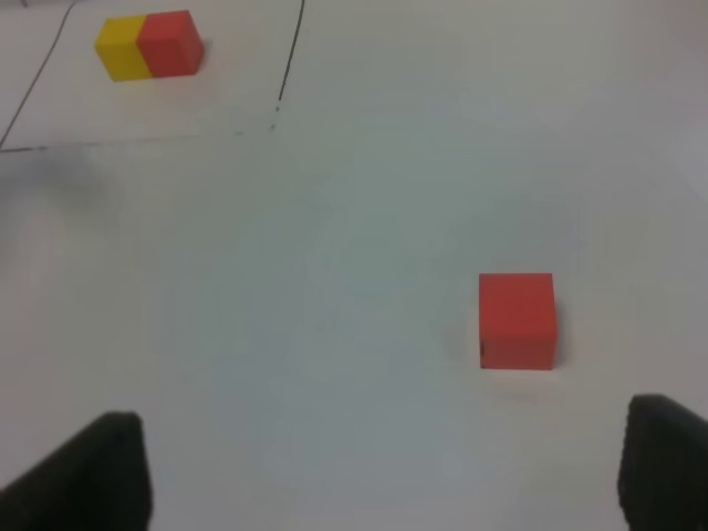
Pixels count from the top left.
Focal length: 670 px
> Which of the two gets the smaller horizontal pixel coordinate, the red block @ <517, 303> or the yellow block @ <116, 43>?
the yellow block
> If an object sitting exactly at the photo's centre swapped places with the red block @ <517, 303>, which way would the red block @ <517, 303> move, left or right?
left
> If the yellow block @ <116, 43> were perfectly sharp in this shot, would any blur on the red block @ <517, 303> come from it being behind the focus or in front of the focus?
in front of the focus
